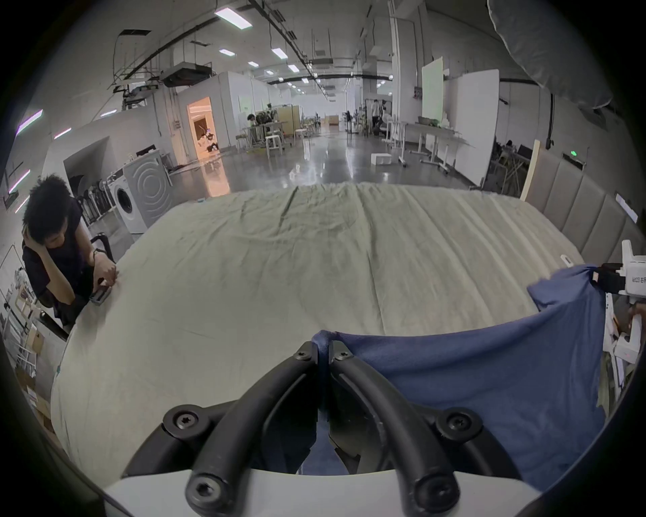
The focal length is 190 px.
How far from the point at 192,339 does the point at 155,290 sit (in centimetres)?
21.6

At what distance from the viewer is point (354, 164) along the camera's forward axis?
108.23 inches

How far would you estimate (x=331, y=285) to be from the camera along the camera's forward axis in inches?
13.63

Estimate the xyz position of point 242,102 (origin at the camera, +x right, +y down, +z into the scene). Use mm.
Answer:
(-2706, -5240, 4590)

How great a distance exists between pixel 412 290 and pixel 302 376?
30.3 centimetres

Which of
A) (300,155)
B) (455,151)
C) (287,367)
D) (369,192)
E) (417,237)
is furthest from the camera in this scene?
(300,155)

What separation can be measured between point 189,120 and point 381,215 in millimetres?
7584

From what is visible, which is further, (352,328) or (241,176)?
(241,176)

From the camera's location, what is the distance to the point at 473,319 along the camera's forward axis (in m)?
0.260

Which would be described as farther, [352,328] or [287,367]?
[352,328]

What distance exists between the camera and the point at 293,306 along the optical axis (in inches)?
12.44

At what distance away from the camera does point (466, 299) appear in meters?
0.295

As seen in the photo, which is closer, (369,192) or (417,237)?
(417,237)

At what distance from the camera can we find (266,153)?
4.053 meters

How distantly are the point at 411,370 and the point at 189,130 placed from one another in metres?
7.834

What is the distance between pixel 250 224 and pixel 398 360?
1.735 feet

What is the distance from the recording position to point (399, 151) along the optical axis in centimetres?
360.8

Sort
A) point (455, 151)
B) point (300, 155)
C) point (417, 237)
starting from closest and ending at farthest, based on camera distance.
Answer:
point (417, 237) < point (455, 151) < point (300, 155)

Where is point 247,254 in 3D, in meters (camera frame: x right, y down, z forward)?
(-0.178, -0.010, 0.428)

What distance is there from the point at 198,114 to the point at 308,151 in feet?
15.949

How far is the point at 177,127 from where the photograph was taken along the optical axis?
4.205 metres

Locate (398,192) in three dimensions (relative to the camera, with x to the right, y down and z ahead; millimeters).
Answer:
(284, -252, 658)

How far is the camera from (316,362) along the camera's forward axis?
8.5 cm
